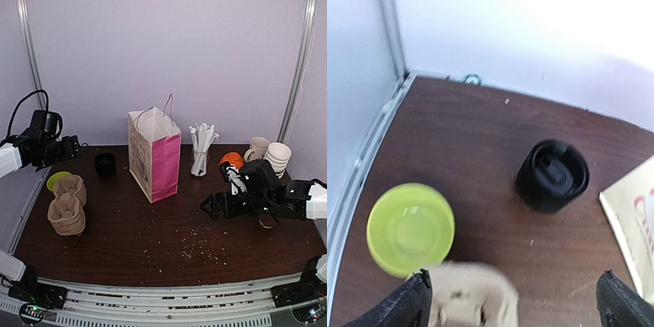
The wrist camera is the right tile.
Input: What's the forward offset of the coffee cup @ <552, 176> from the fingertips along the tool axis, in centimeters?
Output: approx. 21.7 centimeters
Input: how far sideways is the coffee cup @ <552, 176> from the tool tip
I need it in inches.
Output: right 2.0 inches
